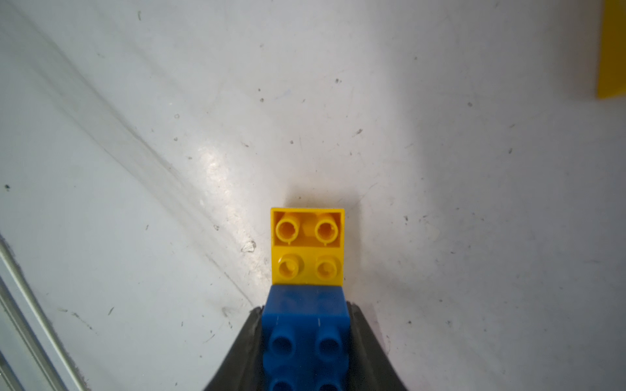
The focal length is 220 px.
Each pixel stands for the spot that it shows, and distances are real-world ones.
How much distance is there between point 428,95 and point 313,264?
8.6cm

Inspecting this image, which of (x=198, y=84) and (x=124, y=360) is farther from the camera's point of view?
(x=124, y=360)

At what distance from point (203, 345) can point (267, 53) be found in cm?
14.9

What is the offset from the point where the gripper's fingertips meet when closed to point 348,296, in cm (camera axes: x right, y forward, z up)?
(2.3, 2.1, 0.1)

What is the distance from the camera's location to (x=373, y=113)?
0.101 metres

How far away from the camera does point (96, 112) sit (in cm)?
11.0

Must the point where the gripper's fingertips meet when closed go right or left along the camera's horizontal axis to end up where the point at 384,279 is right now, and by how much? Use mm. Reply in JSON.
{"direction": "right", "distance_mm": 41}

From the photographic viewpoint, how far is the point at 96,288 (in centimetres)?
12.5

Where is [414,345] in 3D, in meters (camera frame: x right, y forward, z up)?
(0.059, 0.117, -0.075)

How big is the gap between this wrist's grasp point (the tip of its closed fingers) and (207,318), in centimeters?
6.3

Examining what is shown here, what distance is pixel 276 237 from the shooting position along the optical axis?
0.092m

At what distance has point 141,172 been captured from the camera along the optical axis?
0.371 feet

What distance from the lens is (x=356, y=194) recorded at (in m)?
0.107

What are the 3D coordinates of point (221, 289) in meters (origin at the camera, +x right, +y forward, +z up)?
(-0.045, 0.120, -0.048)

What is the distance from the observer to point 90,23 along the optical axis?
10.4 cm

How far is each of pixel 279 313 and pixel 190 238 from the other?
69 millimetres

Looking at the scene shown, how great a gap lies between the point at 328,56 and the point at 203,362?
0.548 feet

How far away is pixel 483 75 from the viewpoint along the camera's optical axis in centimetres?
9.6

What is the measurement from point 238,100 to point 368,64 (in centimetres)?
6.1

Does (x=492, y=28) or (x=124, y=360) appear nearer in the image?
(x=492, y=28)

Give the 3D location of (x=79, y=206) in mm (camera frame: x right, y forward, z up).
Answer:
(-121, 118, -6)

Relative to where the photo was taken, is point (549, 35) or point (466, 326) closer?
point (549, 35)

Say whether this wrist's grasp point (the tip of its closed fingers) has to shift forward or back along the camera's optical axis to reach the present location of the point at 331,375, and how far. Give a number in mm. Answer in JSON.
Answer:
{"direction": "back", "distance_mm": 22}

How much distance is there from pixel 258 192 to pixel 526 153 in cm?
12.6

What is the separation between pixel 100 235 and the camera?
0.120 m
